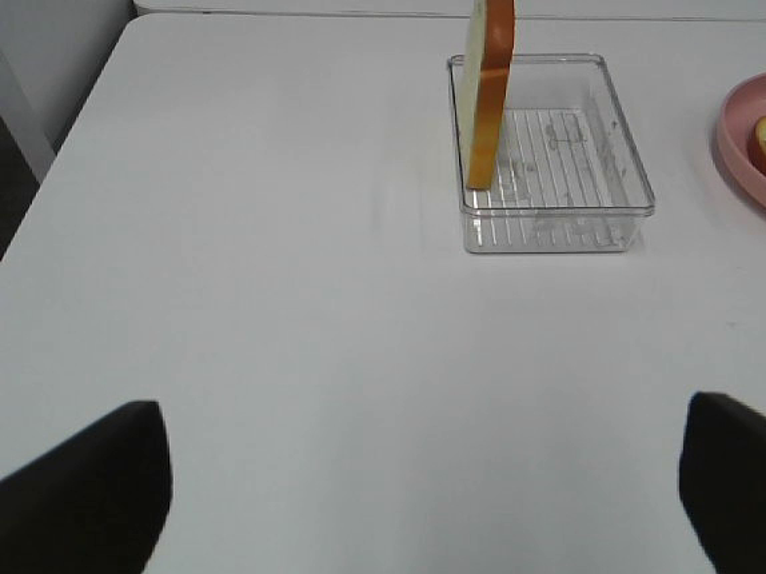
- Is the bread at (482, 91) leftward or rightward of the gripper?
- Right.
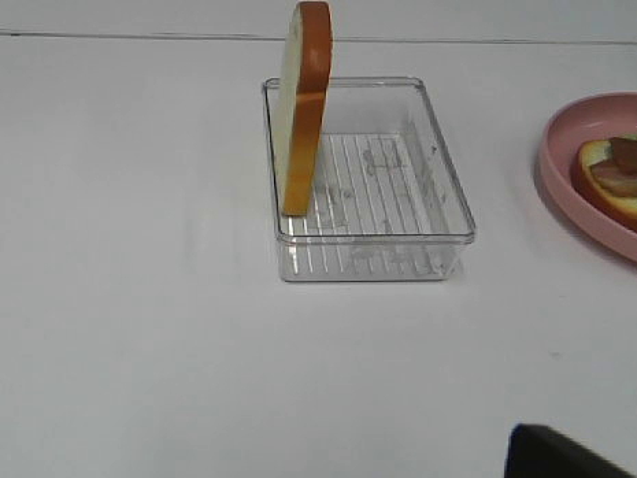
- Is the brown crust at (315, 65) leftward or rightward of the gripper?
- Right.
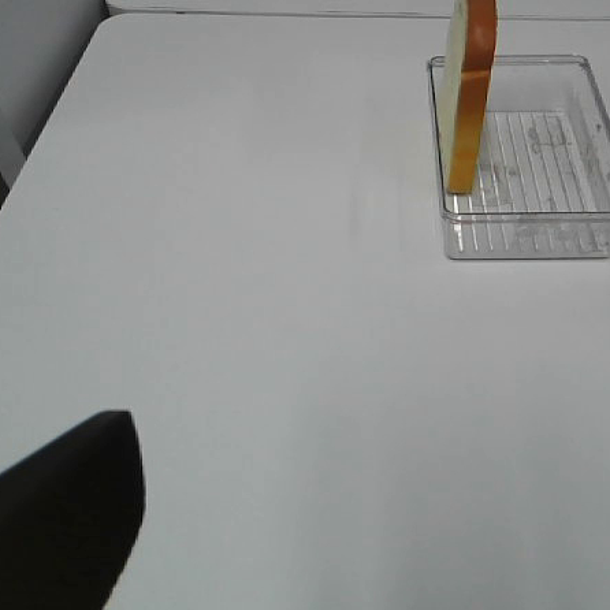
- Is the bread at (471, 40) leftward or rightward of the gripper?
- Right.
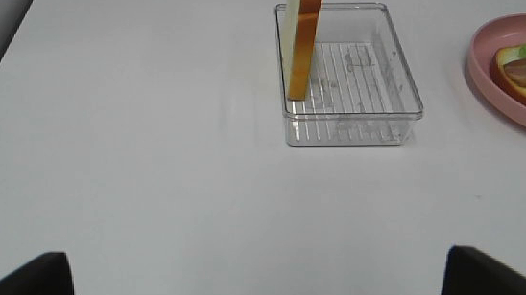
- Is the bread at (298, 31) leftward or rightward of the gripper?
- Right.
